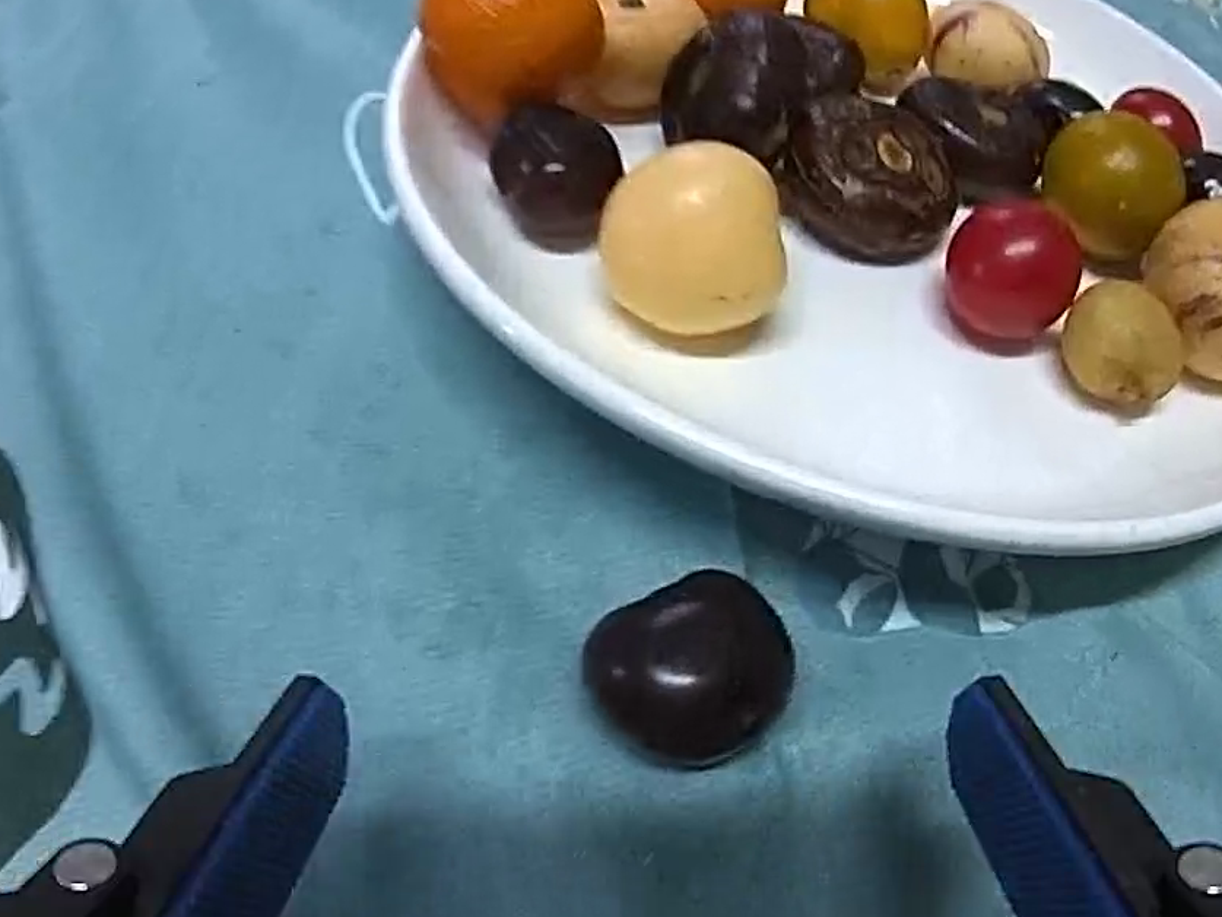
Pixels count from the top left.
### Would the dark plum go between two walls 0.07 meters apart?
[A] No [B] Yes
B

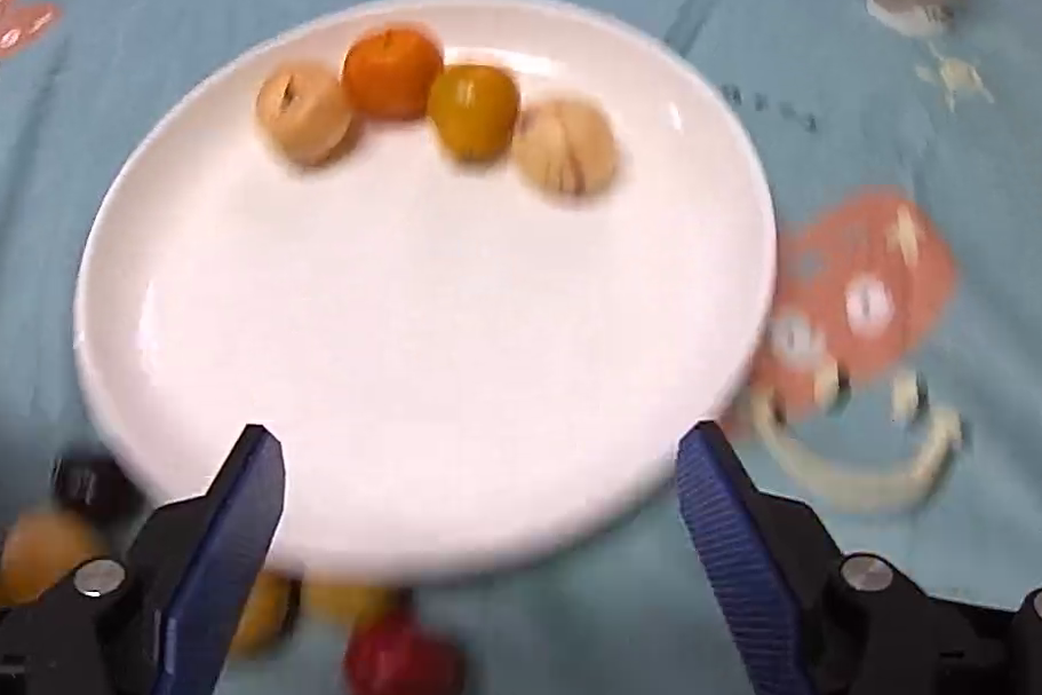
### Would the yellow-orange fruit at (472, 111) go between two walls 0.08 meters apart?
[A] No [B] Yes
B

